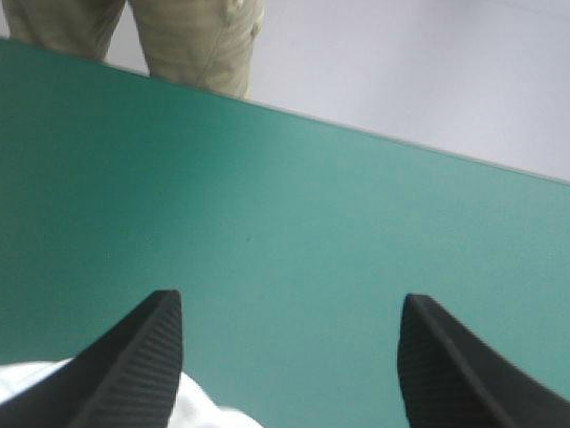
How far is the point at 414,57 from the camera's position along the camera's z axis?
166.7 cm

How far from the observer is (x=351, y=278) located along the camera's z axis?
15.71 inches

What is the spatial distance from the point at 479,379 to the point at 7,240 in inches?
14.63

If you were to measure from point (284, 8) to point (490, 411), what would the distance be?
1.783 metres

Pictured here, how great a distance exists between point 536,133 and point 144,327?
1.681 m

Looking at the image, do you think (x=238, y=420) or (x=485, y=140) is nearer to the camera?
(x=238, y=420)

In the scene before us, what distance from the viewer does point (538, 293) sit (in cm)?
41.6

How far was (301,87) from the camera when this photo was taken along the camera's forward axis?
1.527 m

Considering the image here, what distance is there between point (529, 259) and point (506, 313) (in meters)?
0.058

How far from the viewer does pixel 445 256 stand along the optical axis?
0.421 m

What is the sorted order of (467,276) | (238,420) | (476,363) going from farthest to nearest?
1. (467,276)
2. (238,420)
3. (476,363)

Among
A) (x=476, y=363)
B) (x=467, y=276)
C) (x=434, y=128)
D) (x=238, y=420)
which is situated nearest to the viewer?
(x=476, y=363)

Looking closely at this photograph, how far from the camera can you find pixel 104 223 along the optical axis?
15.48 inches

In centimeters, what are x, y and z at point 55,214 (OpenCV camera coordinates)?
(-17.3, 0.0, 39.2)

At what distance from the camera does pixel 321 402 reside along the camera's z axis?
34.9 cm

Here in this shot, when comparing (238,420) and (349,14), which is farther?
(349,14)

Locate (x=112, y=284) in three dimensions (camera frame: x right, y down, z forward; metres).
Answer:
(-0.122, 0.050, 0.370)

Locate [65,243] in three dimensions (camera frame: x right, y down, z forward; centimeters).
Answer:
(-16.0, 2.2, 38.1)

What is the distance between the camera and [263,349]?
0.362 m

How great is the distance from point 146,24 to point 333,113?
83.8cm

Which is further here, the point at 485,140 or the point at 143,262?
the point at 485,140

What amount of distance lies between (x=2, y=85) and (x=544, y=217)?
48.6 cm

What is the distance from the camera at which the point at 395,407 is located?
0.354 meters
